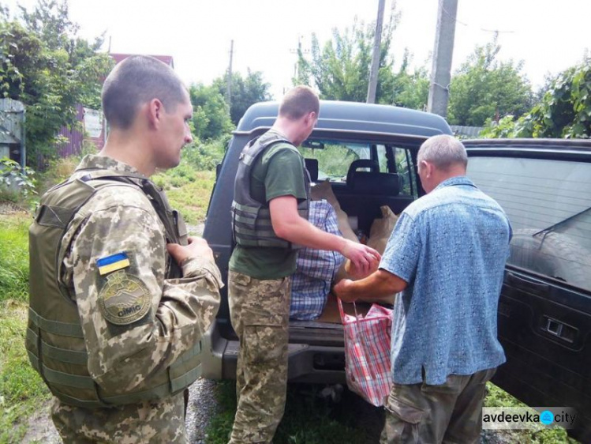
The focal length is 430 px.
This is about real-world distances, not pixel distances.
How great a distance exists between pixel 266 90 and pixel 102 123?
2373cm

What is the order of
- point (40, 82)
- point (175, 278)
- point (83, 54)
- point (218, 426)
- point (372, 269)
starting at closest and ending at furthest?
1. point (175, 278)
2. point (372, 269)
3. point (218, 426)
4. point (40, 82)
5. point (83, 54)

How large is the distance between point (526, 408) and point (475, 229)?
1295 millimetres

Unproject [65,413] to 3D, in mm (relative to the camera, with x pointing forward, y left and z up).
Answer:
(1247, 661, -549)

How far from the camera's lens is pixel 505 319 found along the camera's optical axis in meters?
2.21

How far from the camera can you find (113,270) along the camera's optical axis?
0.99 meters

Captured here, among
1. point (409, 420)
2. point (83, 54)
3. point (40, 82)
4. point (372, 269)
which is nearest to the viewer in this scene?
point (409, 420)

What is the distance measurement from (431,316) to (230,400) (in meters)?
1.71

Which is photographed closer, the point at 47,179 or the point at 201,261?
the point at 201,261

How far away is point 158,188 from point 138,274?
0.37 metres

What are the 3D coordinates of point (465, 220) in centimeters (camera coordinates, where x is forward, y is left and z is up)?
(176, -69, 0)

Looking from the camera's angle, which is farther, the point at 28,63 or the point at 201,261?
the point at 28,63

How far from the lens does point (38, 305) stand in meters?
1.18

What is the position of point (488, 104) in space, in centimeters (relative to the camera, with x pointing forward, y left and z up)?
(2155, -956, 582)

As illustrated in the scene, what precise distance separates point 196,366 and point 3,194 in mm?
6977

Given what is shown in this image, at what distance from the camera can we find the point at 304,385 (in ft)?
9.57

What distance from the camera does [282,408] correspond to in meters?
2.27

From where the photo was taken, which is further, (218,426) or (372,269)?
(218,426)

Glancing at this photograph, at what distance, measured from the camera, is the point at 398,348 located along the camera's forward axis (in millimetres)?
1867

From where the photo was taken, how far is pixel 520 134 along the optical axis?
477cm

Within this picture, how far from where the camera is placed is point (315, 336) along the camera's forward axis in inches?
96.9

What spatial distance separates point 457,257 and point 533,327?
0.63m

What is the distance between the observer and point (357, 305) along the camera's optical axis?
10.5 feet
